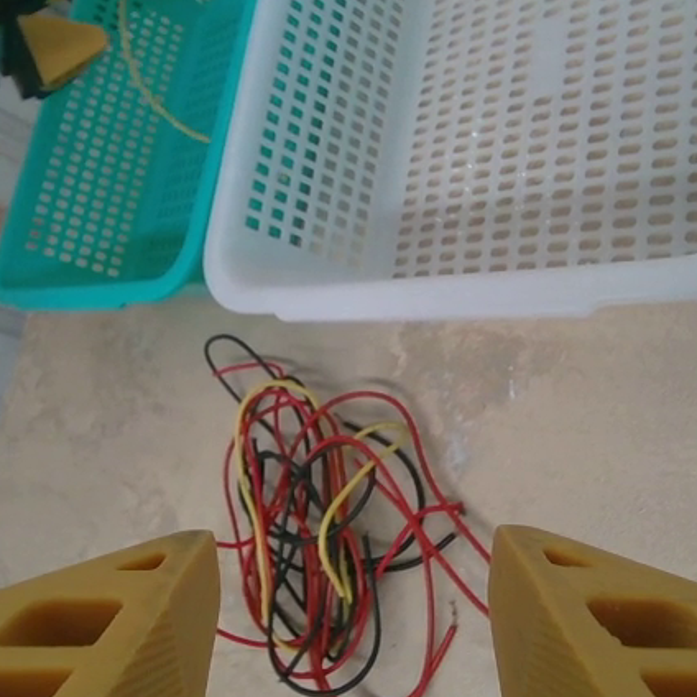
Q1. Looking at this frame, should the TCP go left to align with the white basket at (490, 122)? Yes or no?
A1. no

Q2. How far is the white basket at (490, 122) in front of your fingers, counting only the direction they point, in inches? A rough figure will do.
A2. 12 in

